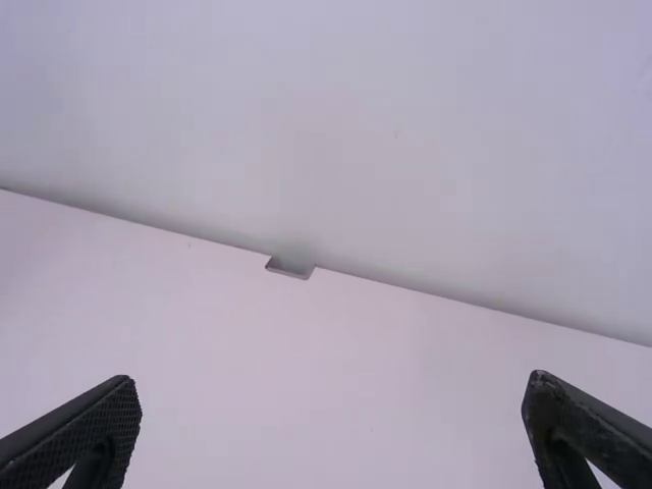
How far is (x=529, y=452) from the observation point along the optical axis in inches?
14.24

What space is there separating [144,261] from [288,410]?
0.307 meters

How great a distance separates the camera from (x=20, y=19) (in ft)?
1.688

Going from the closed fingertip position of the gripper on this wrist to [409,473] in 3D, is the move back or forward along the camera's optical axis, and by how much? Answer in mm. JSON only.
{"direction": "forward", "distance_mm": 249}

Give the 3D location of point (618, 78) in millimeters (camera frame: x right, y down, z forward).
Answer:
(261, -153, 354)

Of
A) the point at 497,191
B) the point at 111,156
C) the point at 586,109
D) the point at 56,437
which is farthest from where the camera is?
the point at 111,156

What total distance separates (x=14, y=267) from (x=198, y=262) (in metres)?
0.242

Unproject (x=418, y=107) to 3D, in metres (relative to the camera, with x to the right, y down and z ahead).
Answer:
(0.096, -0.150, 0.422)

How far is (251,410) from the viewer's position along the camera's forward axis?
38.5cm

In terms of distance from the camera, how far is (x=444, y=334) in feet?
1.549

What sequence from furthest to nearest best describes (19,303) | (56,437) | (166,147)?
(166,147), (19,303), (56,437)

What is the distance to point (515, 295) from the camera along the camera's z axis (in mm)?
516

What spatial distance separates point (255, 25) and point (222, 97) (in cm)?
9.6

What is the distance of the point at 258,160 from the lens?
0.523 metres

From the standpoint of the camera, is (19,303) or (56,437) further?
(19,303)

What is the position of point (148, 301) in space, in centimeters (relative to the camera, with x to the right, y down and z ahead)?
(-22.2, 6.4, 49.3)

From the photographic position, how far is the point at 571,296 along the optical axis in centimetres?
49.2

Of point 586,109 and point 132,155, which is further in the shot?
point 132,155

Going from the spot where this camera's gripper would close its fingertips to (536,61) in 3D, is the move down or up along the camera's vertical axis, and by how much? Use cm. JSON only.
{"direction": "up", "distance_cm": 20.8}

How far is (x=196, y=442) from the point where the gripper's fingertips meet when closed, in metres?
0.320

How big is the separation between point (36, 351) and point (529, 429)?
19.58 inches

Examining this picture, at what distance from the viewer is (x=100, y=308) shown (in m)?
0.480

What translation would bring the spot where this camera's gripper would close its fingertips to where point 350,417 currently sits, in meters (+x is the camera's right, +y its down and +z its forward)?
(0.022, 0.127, 0.289)

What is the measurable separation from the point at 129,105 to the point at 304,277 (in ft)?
1.089

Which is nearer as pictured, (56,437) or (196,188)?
(56,437)

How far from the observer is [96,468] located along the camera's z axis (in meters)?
0.082

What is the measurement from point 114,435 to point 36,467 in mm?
22
